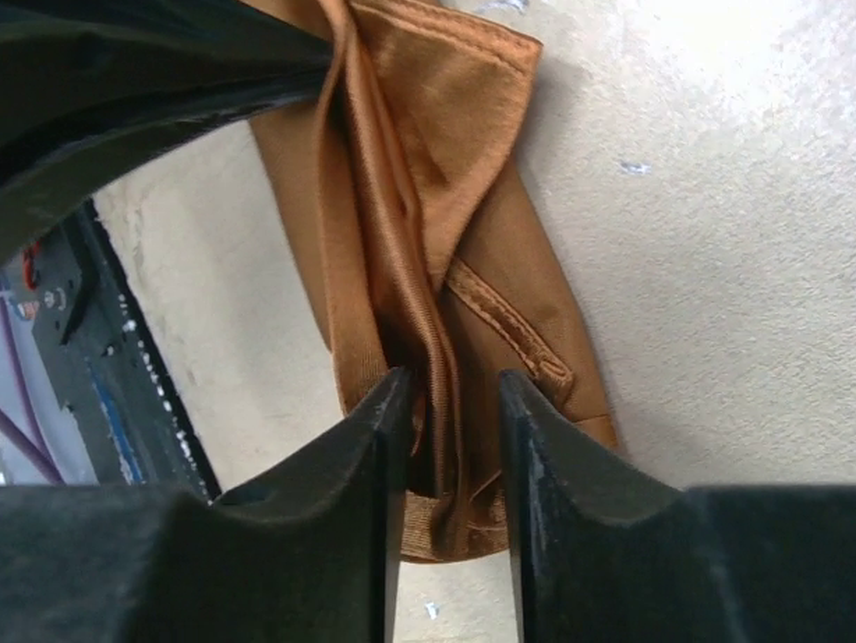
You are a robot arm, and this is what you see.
**Is the cloth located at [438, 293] still farther away than 1.2 cm along the line the tool tip is pointing?**
yes

